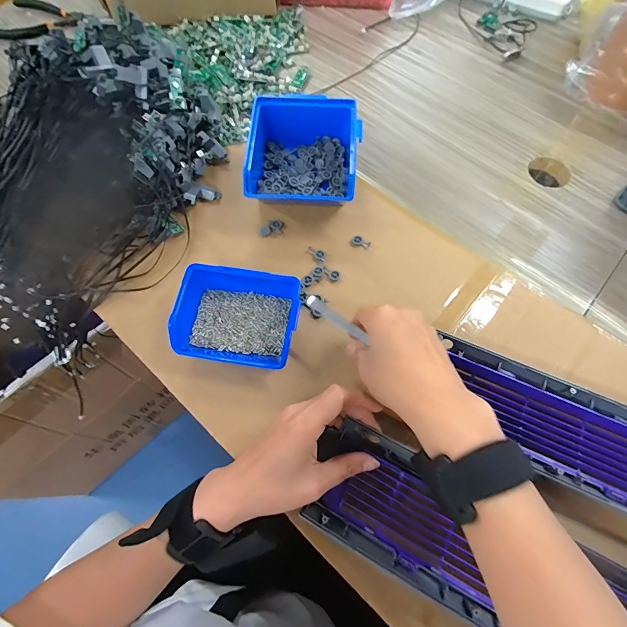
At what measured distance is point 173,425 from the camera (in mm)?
1006

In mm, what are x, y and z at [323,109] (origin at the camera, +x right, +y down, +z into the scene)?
(12, -239, 419)

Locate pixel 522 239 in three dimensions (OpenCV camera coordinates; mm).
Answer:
(242, -85, 414)

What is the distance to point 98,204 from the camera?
377 mm

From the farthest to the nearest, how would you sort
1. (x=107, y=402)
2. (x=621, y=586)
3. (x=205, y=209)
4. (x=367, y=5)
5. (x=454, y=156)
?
(x=107, y=402) > (x=367, y=5) > (x=454, y=156) > (x=205, y=209) > (x=621, y=586)

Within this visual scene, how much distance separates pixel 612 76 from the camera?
47.7 cm

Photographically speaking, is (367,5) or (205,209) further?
(367,5)

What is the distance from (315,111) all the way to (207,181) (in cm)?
15.4

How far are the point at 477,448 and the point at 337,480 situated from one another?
11.6 centimetres

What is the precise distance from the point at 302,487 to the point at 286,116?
1.305 ft

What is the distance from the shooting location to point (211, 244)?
1.324 ft

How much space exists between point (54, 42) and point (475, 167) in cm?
57.3

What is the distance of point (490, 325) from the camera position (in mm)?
362

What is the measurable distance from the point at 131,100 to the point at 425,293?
1.313 ft

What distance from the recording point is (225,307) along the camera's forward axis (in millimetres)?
354

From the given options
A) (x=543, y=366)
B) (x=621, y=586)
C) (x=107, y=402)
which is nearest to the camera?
(x=621, y=586)

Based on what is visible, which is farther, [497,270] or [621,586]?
[497,270]

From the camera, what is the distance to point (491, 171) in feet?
1.52

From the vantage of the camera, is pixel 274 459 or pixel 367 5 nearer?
pixel 274 459

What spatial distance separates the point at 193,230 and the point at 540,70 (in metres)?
0.57

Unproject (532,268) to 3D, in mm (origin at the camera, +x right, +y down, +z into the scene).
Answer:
(242, -50, 396)

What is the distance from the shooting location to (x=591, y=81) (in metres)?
0.50

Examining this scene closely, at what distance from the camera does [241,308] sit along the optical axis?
35.5 cm
